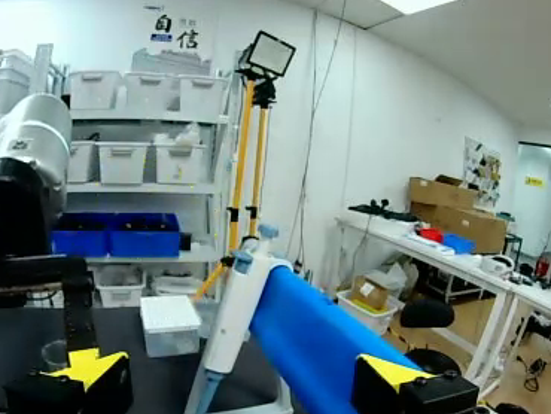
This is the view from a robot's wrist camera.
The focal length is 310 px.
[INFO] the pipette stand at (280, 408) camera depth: 0.39m
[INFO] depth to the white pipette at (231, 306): 0.26m
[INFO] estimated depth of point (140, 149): 1.55m
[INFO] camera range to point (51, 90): 1.55m
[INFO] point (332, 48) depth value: 2.63m
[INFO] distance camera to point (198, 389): 0.32m
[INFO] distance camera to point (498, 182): 4.10m
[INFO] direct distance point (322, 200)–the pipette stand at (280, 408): 2.48m
